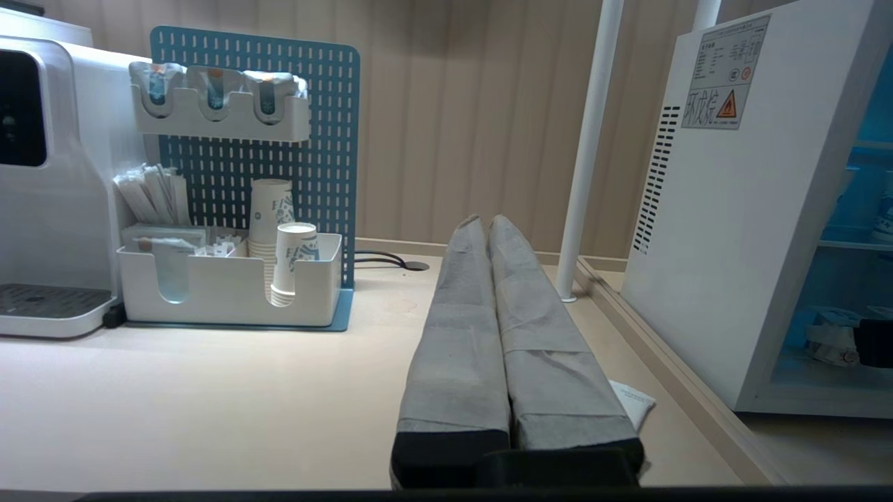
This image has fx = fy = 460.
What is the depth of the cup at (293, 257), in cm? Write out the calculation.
True span ≈ 5.4 cm
Edge pixels: (276, 256), (317, 259)
Span in pixels = √((317 - 276)² + (259 - 256)²) = 41 px
Distance from the camera = focal length · true span / span in pixels = 460 · 5.4 / 41 = 60.6 cm
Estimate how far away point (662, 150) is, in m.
0.718
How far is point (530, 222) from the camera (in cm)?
102.3
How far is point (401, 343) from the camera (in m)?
0.636
